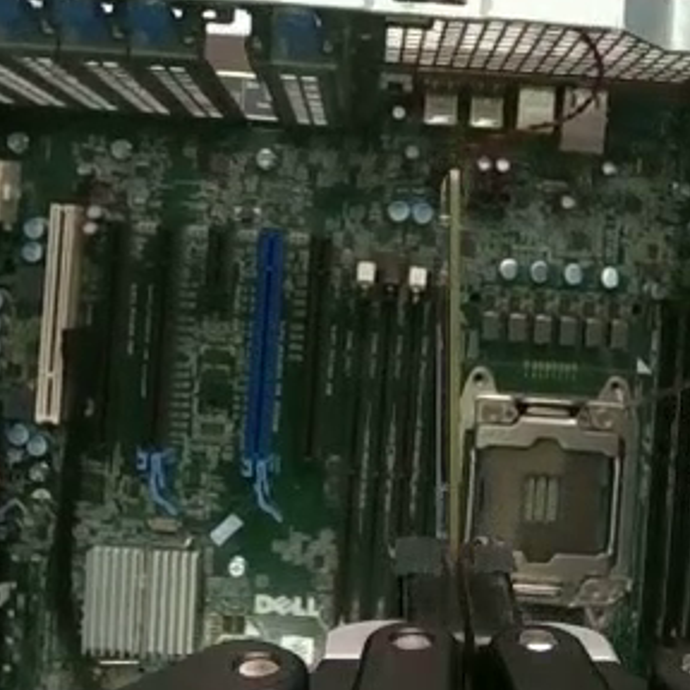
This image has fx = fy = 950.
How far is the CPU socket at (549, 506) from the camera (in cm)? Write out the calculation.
True span ≈ 8.3 cm
Edges: (549, 398), (549, 604)
Apparent span = 604 - 398 = 206 px
Depth = focal length · true span / apparent span = 950 · 8.3 / 206 = 38.3 cm
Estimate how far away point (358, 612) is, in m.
0.379
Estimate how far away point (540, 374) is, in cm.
38.6
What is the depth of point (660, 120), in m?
0.387
